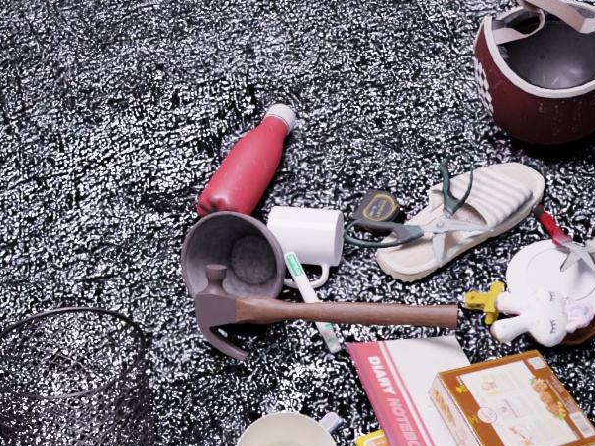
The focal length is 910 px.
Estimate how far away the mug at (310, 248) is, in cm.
122.2
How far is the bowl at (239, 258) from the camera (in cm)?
118.2
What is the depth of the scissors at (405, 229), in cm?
122.6
